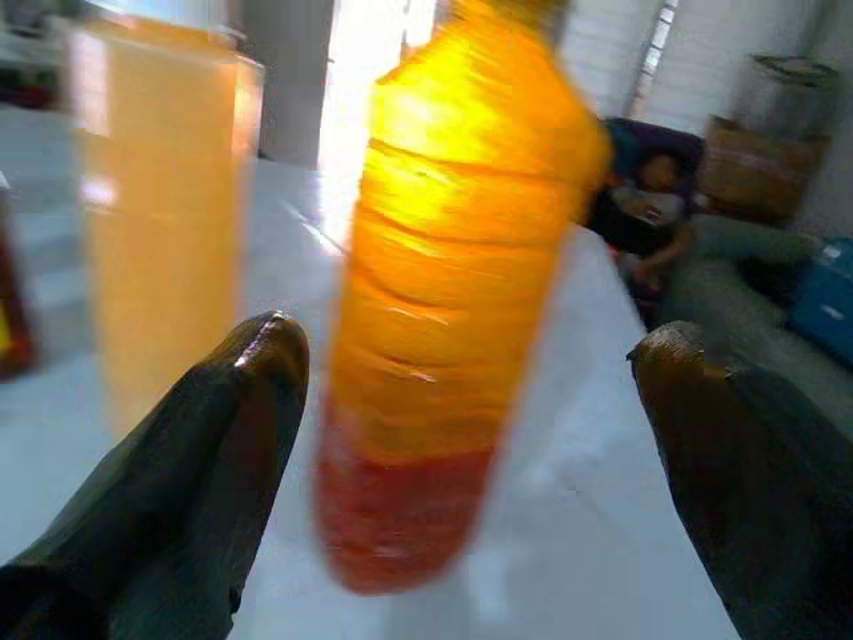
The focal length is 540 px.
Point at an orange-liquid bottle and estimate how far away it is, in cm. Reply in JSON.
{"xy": [487, 154], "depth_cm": 11.3}
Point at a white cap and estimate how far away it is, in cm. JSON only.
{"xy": [205, 20], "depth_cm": 15.0}
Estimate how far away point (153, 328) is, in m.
0.18
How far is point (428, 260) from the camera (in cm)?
11.8
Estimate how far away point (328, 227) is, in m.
0.50
